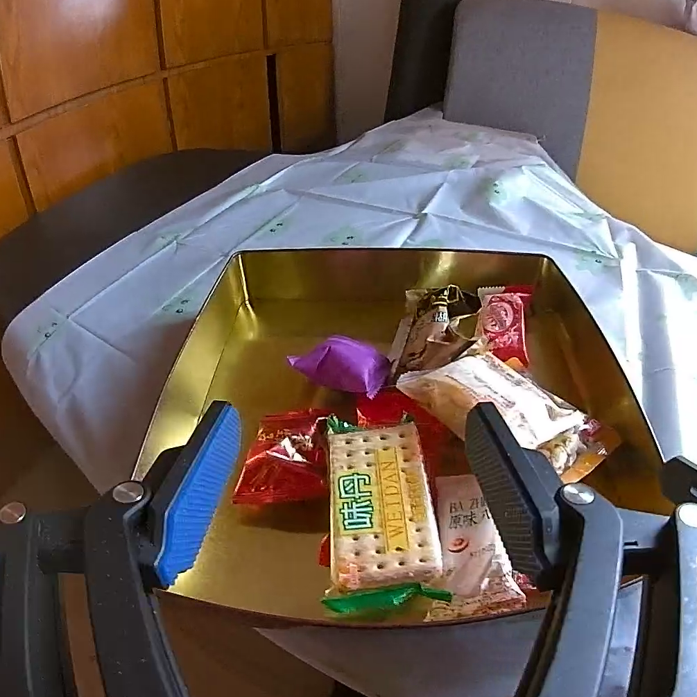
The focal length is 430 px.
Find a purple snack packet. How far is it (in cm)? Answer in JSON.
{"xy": [344, 364], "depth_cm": 26.3}
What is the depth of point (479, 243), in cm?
44.2
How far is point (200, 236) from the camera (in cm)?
47.7
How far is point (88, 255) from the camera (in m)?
0.465
